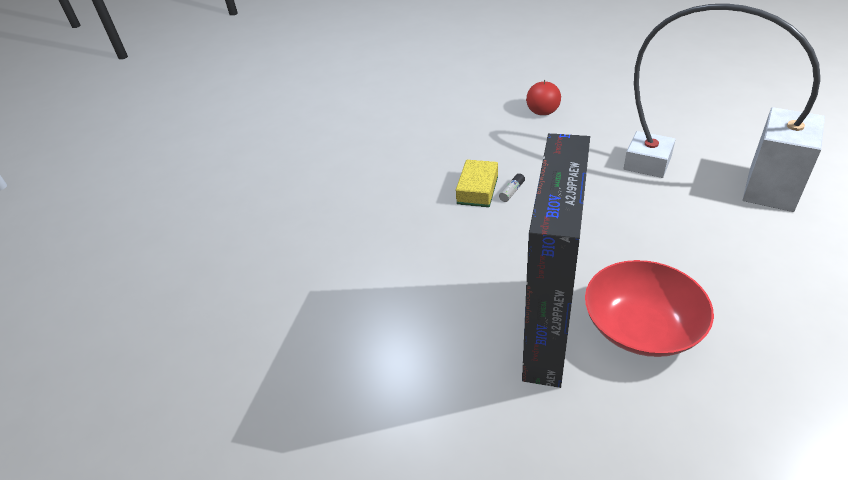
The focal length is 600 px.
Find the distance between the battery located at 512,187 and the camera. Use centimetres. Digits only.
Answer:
115
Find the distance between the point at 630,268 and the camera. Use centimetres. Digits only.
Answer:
94
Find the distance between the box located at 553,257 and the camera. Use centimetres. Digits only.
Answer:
68
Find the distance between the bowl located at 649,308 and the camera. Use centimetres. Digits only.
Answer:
93
